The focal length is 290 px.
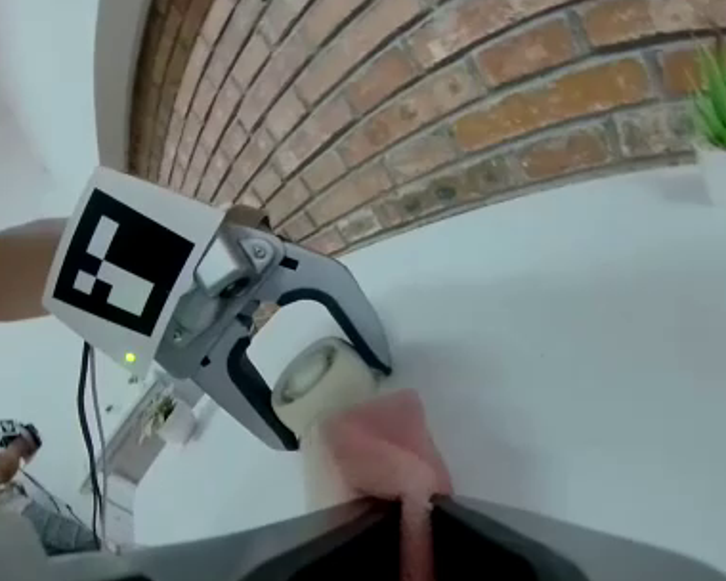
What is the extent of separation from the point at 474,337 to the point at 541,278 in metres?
0.071

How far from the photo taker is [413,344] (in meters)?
0.224

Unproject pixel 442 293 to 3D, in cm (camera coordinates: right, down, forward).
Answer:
(7.3, 0.1, 26.4)

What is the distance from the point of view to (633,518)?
50mm

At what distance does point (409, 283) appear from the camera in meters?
0.323

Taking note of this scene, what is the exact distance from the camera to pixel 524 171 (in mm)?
319

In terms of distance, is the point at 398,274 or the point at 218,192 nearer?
the point at 398,274

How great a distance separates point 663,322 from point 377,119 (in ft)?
1.361

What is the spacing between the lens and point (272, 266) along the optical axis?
172 millimetres

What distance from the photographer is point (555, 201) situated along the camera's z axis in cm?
27.9

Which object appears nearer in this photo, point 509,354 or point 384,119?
point 509,354

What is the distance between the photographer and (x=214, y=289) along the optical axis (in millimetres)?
143

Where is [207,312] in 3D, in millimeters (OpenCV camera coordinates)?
(-86, 10, 156)

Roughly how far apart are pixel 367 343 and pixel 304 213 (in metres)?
0.488

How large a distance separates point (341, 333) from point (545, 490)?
0.267m

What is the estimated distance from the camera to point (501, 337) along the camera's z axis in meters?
0.169
